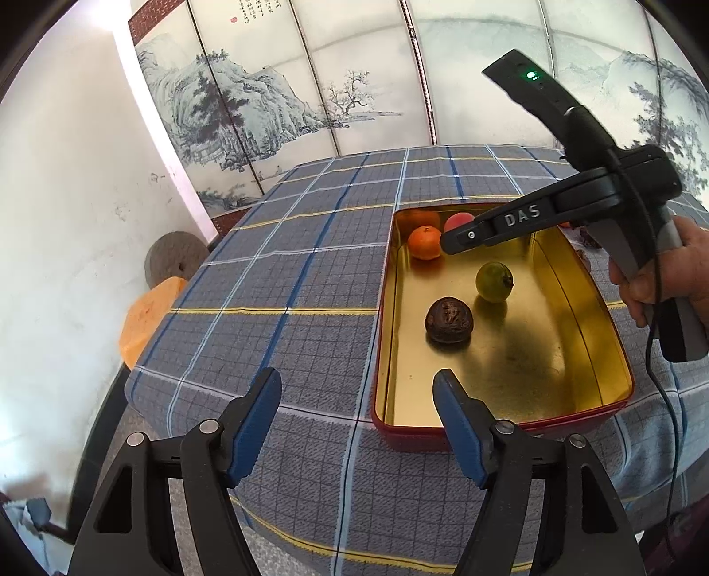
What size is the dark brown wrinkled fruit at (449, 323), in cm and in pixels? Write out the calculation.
True size ≈ 4.0 cm
Endpoints: (449, 296), (449, 346)
Size in the image = 346 - 296 = 50 px
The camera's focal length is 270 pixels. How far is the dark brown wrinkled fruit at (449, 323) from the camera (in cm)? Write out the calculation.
Depth = focal length * true size / size in the image = 270 * 4.0 / 50 = 21.6 cm
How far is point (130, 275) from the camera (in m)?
1.124
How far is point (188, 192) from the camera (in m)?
1.423
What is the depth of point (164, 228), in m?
1.327
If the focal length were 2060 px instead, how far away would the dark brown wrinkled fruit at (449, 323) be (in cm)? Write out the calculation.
Depth = focal length * true size / size in the image = 2060 * 4.0 / 50 = 164.8 cm
